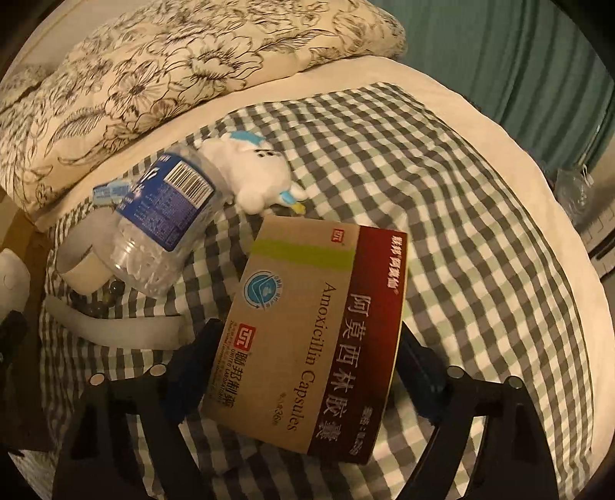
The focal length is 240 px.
**Pick the farther one: pixel (206, 94) or pixel (266, 287).**
Pixel (206, 94).

**Which is nearer to us in this shot, pixel (158, 217) or pixel (447, 390)?**
Pixel (447, 390).

**Pixel (278, 327) closer than 0.2 m to the lens?**
Yes.

**How far would I have to move to get from pixel (447, 390) to pixel (158, 217) in a straight line in m?**
Roughly 0.154 m.

**Pixel (179, 435) and pixel (304, 58): which one is nearer to the camera?**
Pixel (179, 435).

**Find the real distance, not the image one, between pixel (179, 435) and pixel (304, 58). Measure in m.**
Roughly 0.422 m.

**What distance is there between pixel (206, 94) and pixel (266, 287) in m?**
Roughly 0.323 m.

